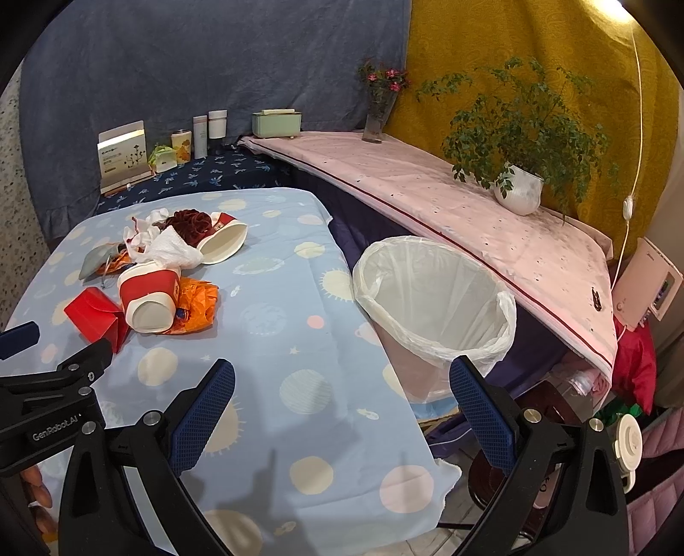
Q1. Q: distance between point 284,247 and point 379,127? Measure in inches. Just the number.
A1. 39.6

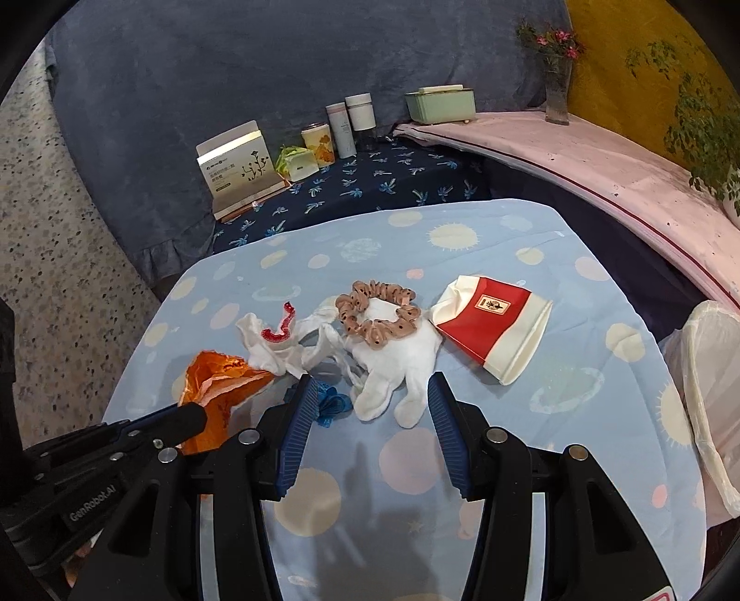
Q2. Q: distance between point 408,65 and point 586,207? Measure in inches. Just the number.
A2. 28.1

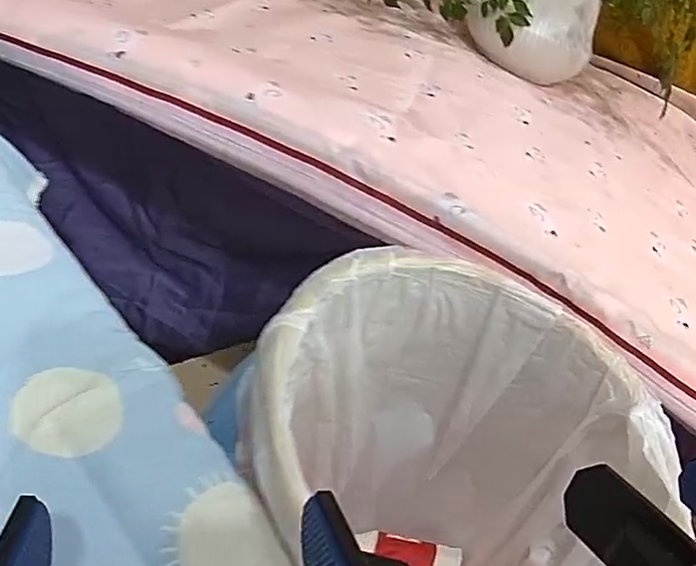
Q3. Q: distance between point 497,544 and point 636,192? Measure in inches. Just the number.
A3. 13.8

